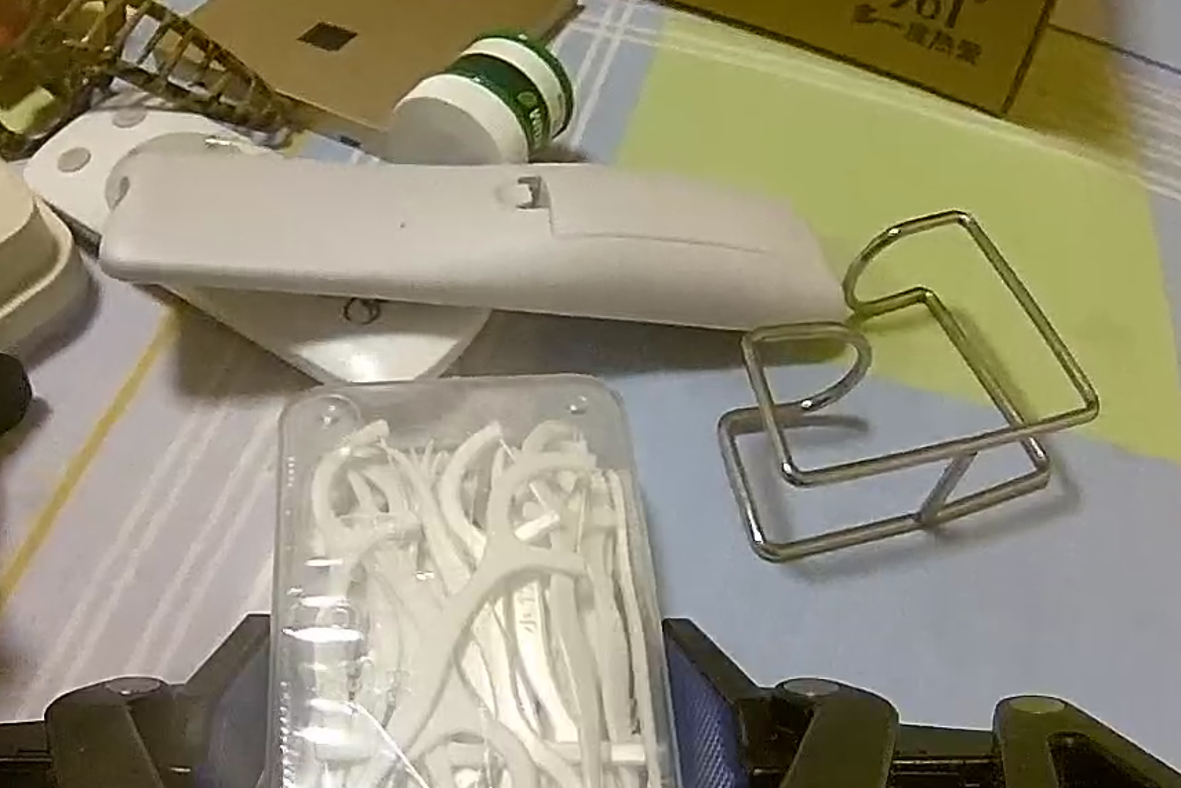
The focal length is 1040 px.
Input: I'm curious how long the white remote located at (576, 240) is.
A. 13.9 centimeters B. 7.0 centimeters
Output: A
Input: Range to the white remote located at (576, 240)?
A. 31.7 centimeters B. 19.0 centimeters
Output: B
